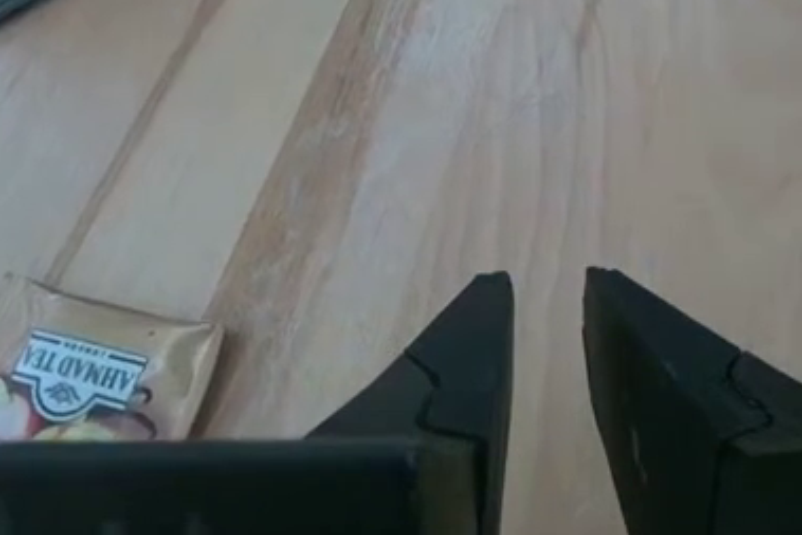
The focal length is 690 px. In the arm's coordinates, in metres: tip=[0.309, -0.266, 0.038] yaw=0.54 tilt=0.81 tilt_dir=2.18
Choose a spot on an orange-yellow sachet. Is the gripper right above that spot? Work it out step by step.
Orange-yellow sachet: pixel (92, 383)
Going straight down, the gripper lands at: (539, 352)
Gap right in the picture ≈ -0.106 m
Gap up in the picture ≈ -0.005 m
Picture right, in the arm's axes = (cos(yaw), sin(yaw)) = (cos(0.54), sin(0.54)) = (0.858, 0.514)
Picture up, in the arm's axes = (-sin(yaw), cos(yaw)) = (-0.514, 0.858)
Move = gap right · picture right + gap up · picture up = -0.106 · (0.858, 0.514) + (-0.005) · (-0.514, 0.858) = (-0.088, -0.059) m
Target = tip + move = (0.309, -0.266) + (-0.088, -0.059) = (0.221, -0.325) m
Distance to move = √((-0.088)² + (-0.059)²) = 0.106 m
Lined up (within 0.02 m)? 0.106 ≥ 0.02, so no
